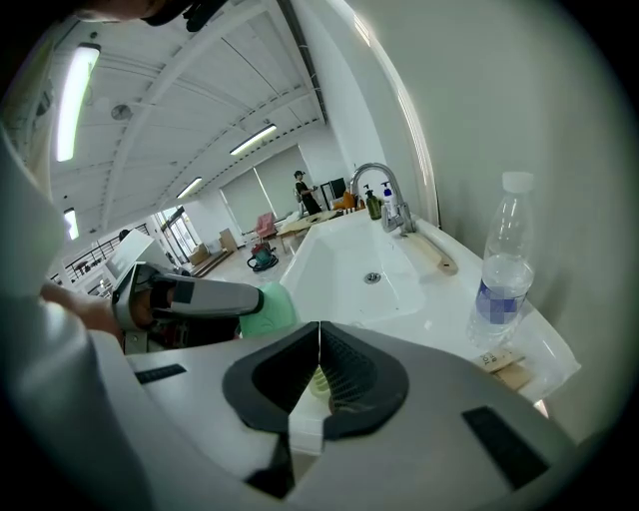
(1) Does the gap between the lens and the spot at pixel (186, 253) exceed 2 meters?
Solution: yes
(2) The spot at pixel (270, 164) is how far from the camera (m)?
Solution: 4.36 meters
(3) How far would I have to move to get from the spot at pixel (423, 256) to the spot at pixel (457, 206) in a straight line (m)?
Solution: 0.39 meters
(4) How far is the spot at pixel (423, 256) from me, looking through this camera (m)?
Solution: 0.34 meters
